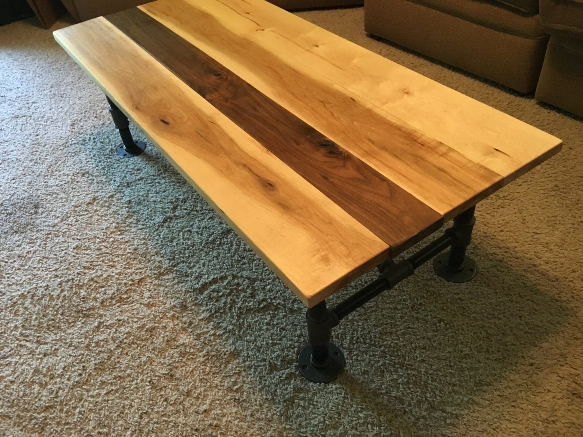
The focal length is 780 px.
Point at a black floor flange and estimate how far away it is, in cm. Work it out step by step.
Position in the image: (322, 370)
Opposite edges: (297, 366), (345, 363)
Size in the image = √((345 − 297)² + (366 − 363)²) = 48 px
Physical size ≈ 10.7 cm
Distance = focal length × physical size ÷ size in the image = 780 × 10.7 ÷ 48 = 173.9 cm
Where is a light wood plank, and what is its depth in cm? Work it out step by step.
Position in the image: (236, 176)
Opposite edges: (68, 27), (355, 277)
Size in the image = √((355 − 68)² + (277 − 27)²) = 381 px
Physical size ≈ 77.1 cm
Distance = focal length × physical size ÷ size in the image = 780 × 77.1 ÷ 381 = 157.8 cm
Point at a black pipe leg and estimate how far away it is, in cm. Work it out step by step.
Position in the image: (320, 347)
Opposite edges: (320, 302), (321, 382)
Size in the image = √((321 − 320)² + (382 − 302)²) = 80 px
Physical size ≈ 17.6 cm
Distance = focal length × physical size ÷ size in the image = 780 × 17.6 ÷ 80 = 171.6 cm
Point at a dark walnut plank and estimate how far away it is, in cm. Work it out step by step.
Position in the image: (290, 136)
Opposite edges: (117, 13), (423, 236)
Size in the image = √((423 − 117)² + (236 − 13)²) = 379 px
Physical size ≈ 79.8 cm
Distance = focal length × physical size ÷ size in the image = 780 × 79.8 ÷ 379 = 164.2 cm
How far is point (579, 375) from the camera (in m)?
1.671
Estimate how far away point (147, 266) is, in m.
2.020
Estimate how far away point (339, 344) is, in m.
1.789
